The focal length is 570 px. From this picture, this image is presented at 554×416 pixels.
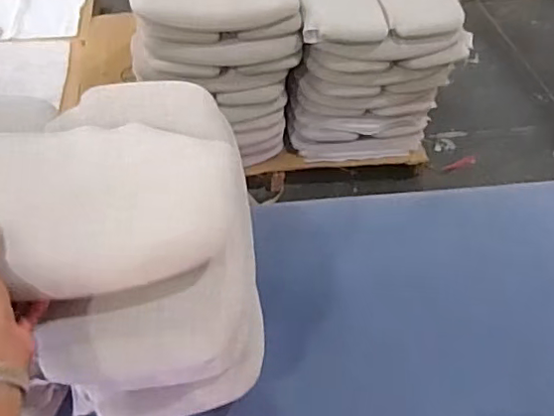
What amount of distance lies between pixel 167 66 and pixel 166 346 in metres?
1.16

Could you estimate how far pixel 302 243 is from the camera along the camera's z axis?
0.94 m

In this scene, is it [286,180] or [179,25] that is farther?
[286,180]

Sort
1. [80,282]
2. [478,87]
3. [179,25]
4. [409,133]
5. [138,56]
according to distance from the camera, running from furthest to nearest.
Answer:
[478,87]
[409,133]
[138,56]
[179,25]
[80,282]

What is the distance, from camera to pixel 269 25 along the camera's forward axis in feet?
5.00

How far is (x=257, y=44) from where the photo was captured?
5.089 ft

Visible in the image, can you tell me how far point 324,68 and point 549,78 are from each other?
129.4 centimetres

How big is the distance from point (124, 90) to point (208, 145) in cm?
26.9

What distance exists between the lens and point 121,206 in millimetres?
592

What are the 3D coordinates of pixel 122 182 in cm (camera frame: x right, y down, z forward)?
(-16.7, -2.9, 60.9)

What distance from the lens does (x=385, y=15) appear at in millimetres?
1565

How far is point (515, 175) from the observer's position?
2.15 metres

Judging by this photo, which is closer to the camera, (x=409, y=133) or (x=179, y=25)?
(x=179, y=25)

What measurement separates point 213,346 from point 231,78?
3.816ft

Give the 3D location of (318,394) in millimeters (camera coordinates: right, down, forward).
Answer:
(53, 240, 755)

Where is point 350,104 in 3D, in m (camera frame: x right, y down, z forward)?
(0.234, -0.331, 1.788)

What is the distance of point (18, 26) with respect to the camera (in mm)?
2397

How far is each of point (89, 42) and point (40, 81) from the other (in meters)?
0.29

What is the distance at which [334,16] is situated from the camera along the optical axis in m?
1.53

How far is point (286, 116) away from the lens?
6.065 feet

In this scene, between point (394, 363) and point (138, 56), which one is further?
point (138, 56)

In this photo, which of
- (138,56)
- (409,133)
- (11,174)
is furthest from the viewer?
(409,133)

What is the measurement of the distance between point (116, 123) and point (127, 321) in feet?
0.98
